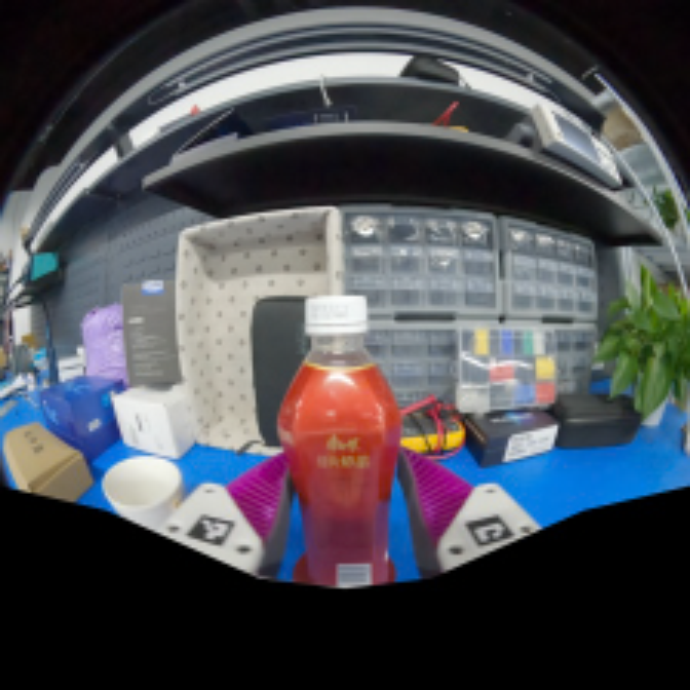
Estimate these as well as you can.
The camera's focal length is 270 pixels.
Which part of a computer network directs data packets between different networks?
A router.

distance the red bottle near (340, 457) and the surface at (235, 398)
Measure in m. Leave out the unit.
0.412

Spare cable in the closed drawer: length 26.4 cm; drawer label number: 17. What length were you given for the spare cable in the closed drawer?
The spare cable's length was given as 26.4 cm.

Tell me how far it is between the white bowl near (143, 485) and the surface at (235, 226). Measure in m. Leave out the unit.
0.354

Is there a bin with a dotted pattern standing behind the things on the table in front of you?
Yes, there is.

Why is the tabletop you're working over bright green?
The tabletop isn't green; it's blue.

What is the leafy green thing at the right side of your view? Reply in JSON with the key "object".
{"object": "potted plant"}

